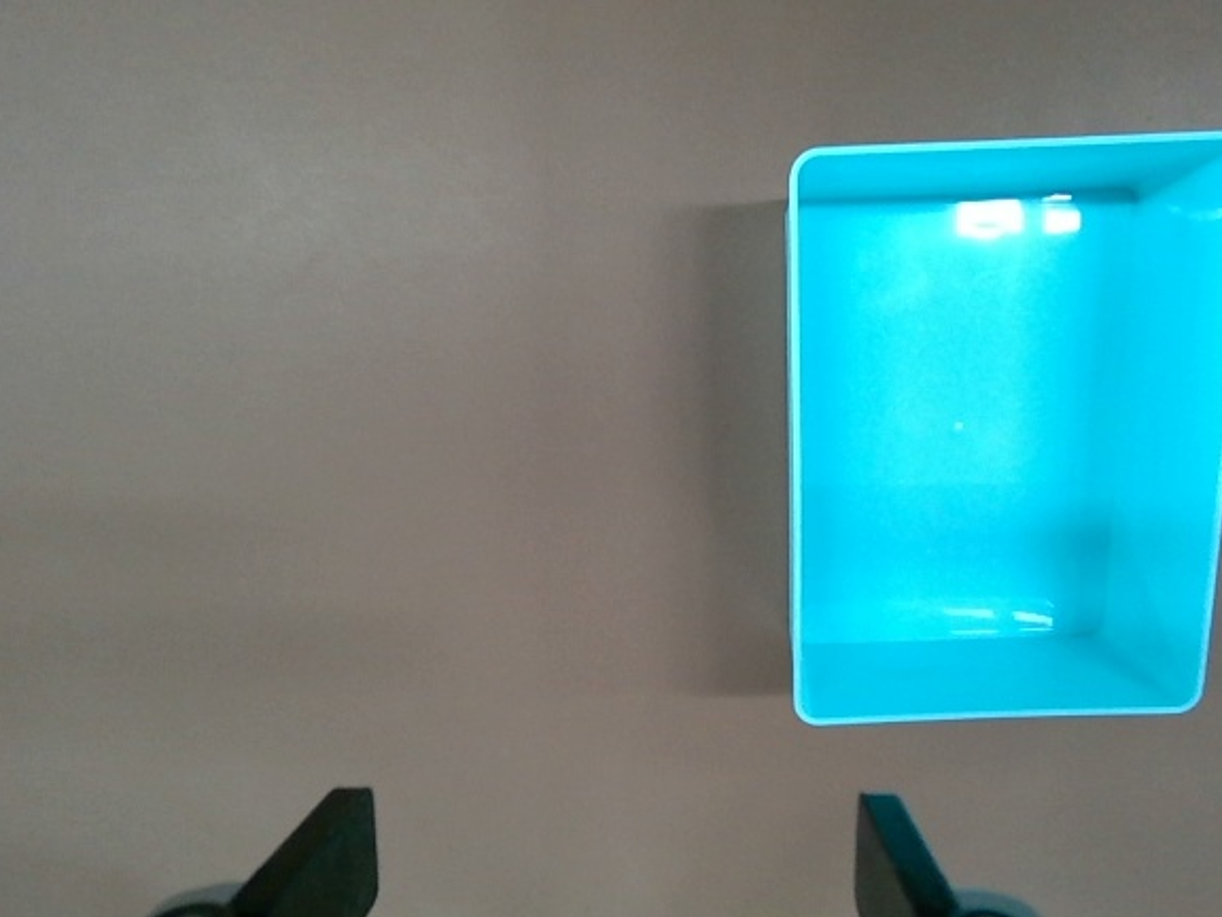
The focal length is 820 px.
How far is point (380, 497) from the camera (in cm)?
56.3
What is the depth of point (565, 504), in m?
0.56
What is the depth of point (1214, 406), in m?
0.45
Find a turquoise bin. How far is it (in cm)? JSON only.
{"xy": [1019, 308], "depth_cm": 52.9}
